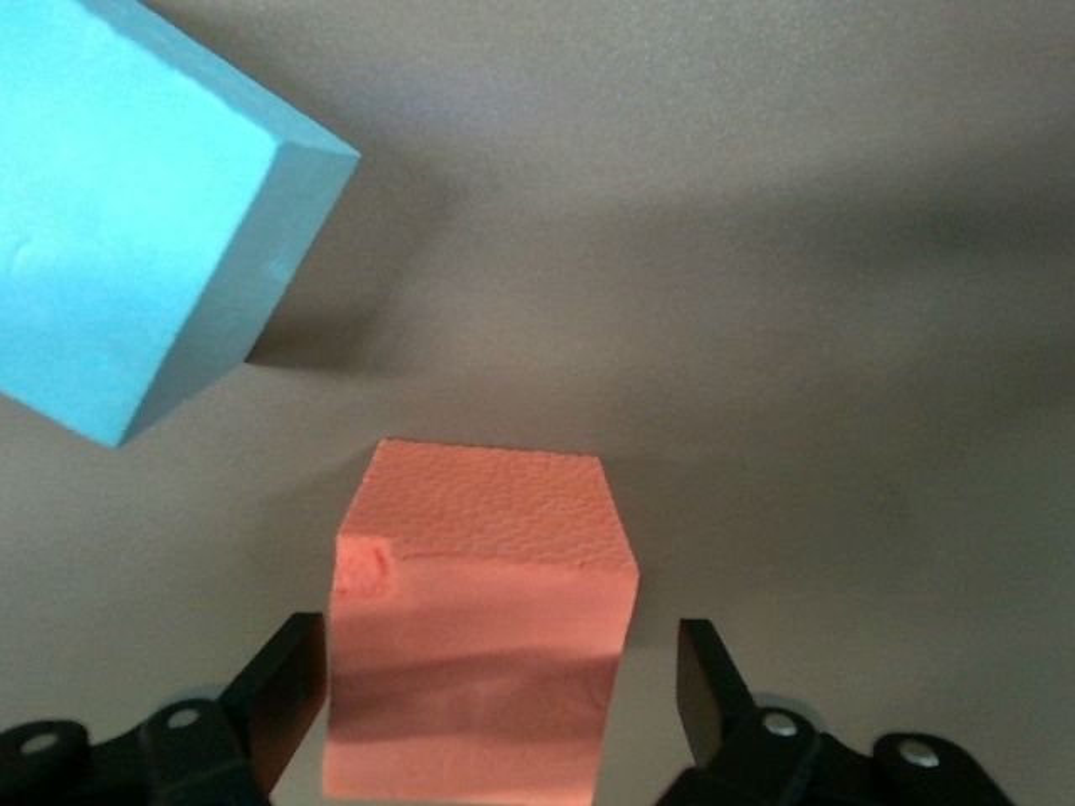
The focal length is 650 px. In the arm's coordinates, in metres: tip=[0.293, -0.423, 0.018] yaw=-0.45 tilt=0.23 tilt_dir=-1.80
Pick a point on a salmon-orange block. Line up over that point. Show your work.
Salmon-orange block: pixel (479, 554)
Going straight down, the gripper lands at: (501, 656)
Gap right in the picture ≈ -0.002 m
Gap up in the picture ≈ 0.047 m
Picture right, in the arm's axes = (cos(yaw), sin(yaw)) = (cos(-0.45), sin(-0.45)) = (0.900, -0.435)
Picture up, in the arm's axes = (-sin(yaw), cos(yaw)) = (0.435, 0.900)
Move = gap right × picture right + gap up × picture up = -0.002 × (0.900, -0.435) + 0.047 × (0.435, 0.900) = (0.019, 0.043) m
Goal = tip + move = (0.293, -0.423) + (0.019, 0.043) = (0.312, -0.380) m
Distance to move = √(0.019² + 0.043²) = 0.047 m
Already lined up (within 0.02 m)? 0.047 ≥ 0.02, so no
